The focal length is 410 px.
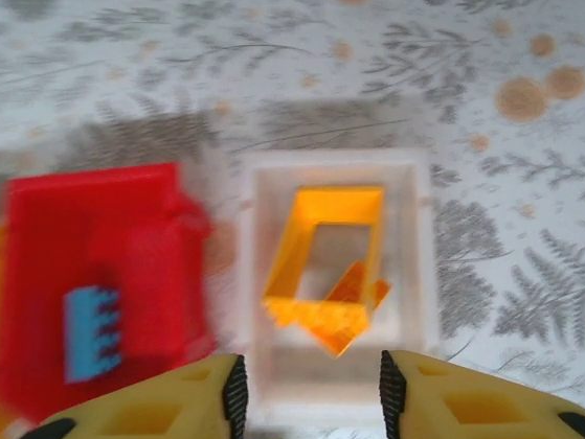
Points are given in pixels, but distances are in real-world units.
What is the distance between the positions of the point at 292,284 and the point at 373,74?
19.5 cm

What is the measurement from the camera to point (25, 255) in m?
0.277

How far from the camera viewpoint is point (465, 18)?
35.0cm

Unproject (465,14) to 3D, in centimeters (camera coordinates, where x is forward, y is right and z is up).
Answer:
(35.1, 15.3, 18.2)

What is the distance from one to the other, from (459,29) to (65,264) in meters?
0.377

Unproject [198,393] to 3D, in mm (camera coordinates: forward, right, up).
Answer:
(72, -16, -30)

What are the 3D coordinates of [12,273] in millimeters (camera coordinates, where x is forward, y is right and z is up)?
(266, -179, -34)

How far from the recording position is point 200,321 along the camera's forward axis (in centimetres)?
30.5

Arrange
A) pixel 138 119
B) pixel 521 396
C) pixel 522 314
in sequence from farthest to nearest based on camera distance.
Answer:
pixel 138 119 > pixel 522 314 > pixel 521 396

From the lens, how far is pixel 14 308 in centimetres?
26.2

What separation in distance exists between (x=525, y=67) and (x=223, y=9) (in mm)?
274

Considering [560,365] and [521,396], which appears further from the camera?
[560,365]

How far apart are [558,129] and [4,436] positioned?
0.501 m

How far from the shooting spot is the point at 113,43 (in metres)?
0.384

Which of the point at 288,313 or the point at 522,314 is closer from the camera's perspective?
the point at 288,313

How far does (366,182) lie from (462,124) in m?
0.113

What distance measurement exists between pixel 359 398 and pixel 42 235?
250mm

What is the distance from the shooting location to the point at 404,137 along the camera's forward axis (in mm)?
335

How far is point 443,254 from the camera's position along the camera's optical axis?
314 millimetres

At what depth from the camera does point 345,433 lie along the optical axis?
11.76 inches

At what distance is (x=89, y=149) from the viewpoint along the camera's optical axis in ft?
1.198

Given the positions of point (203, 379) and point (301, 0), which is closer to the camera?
point (203, 379)

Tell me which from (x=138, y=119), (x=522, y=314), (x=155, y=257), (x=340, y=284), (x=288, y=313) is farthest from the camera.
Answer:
(x=138, y=119)
